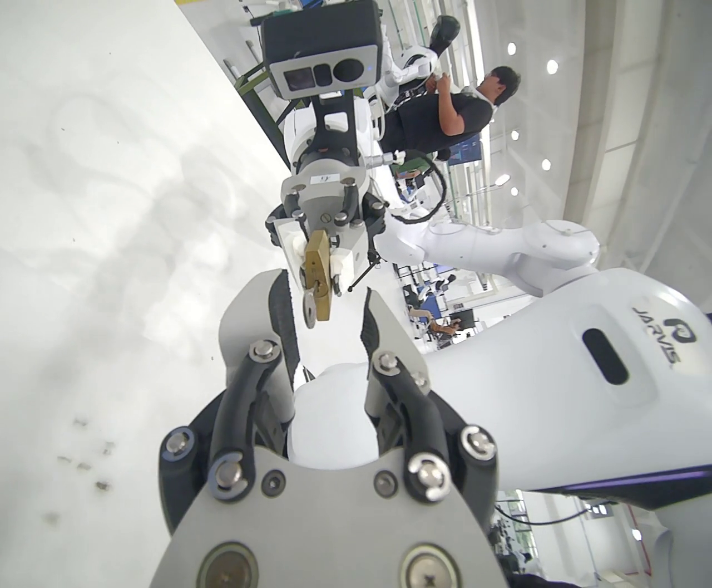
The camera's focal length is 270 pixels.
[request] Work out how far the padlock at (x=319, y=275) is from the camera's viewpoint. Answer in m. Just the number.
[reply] 0.145
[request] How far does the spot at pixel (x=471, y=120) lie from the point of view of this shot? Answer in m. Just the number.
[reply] 1.633
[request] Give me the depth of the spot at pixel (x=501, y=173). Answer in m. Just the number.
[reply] 5.365
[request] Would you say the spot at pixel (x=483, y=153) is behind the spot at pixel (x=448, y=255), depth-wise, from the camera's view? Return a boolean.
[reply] True
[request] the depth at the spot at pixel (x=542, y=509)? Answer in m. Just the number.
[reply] 3.770
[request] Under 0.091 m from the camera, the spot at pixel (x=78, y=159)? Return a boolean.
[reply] False
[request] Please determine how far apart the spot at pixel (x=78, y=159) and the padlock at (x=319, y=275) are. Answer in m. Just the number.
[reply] 0.247
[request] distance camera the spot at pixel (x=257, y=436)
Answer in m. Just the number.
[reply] 0.070
